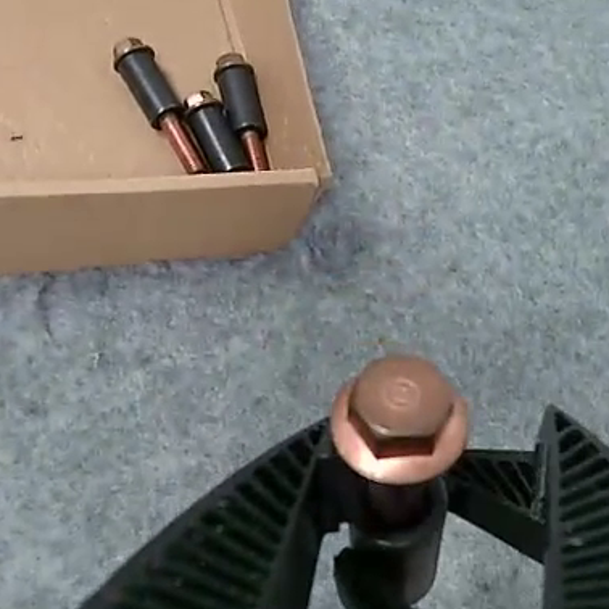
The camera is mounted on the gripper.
What's the actual width across the copper bolt at <400, 419>? Answer in a sentence.

It's about 0.020m across.

Which is the closer of the two, the cardboard box at <31, 168> or the copper bolt at <400, 419>? Tell me briefly.

The copper bolt.

For the log: distance between the copper bolt at <400, 419> and the cardboard box at <31, 168>? Tell me briefly.

Close to 0.310m.

